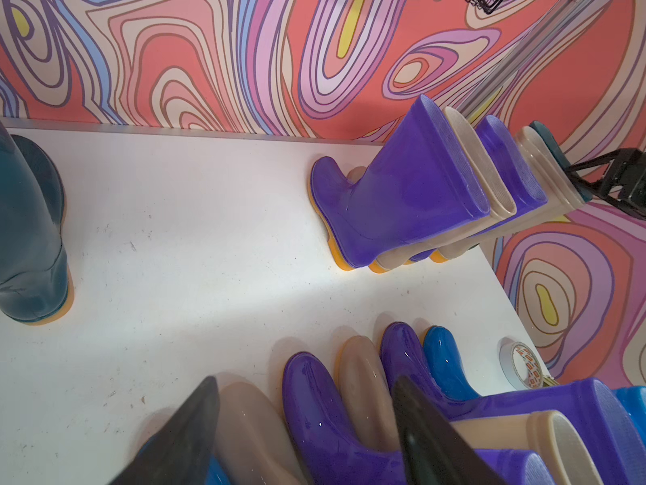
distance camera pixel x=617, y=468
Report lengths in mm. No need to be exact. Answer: That's 242 mm.
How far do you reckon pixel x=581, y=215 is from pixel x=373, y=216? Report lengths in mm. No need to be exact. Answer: 520 mm or so.
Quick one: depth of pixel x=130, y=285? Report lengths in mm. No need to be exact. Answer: I'd say 364 mm.
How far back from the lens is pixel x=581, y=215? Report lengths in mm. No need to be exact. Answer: About 635 mm from the camera.
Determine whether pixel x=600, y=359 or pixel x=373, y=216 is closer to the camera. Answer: Pixel x=373, y=216 sits closer.
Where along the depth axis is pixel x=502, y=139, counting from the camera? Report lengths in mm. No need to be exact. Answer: The camera is 435 mm from pixel x=502, y=139.
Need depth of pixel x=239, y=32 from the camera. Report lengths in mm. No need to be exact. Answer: About 432 mm.
